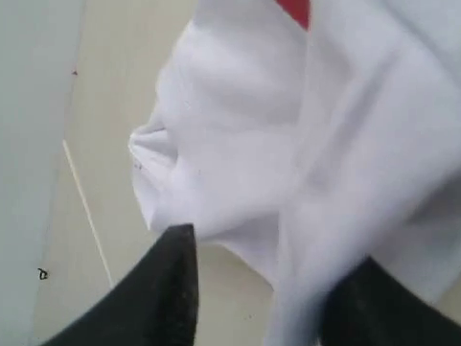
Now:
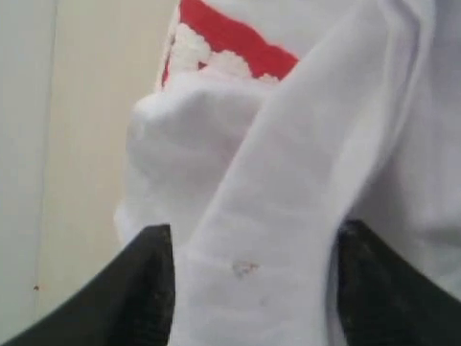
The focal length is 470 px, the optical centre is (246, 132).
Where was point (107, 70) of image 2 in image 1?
out of view
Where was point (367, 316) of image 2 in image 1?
on the gripper
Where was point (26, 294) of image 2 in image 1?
[67, 77]
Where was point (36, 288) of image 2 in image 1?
[77, 71]
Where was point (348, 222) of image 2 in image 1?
on the gripper
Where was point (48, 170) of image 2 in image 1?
out of view
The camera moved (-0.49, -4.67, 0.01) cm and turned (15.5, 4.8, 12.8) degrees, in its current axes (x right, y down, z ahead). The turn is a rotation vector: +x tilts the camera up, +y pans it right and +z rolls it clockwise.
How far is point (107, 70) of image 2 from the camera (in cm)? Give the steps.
In image 1: out of view, so can't triangulate
Estimated depth ≈ 35.6 cm
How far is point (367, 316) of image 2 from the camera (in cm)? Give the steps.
In image 1: it moves with the camera, so can't triangulate
Estimated depth ≈ 9.3 cm
